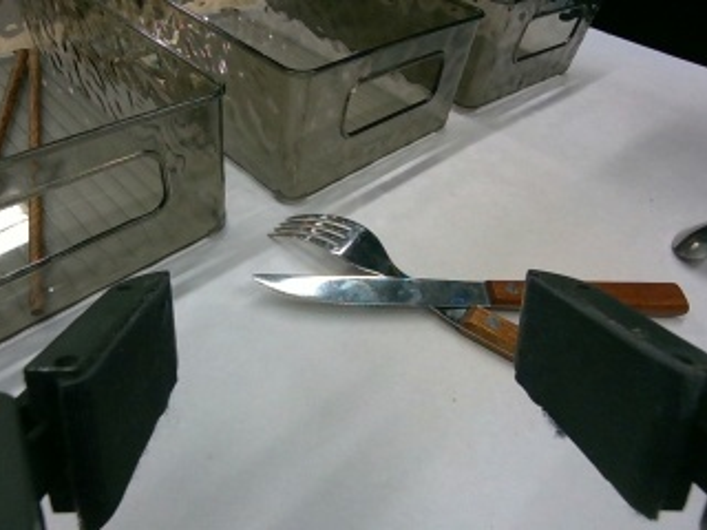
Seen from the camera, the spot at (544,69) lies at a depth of 404 millimeters.
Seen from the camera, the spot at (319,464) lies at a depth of 169 millimeters.
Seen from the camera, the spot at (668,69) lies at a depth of 479 millimeters.
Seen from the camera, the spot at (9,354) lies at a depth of 177 millimeters.
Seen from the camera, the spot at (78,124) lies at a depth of 285 millimeters.
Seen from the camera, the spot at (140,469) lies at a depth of 157 millimeters.
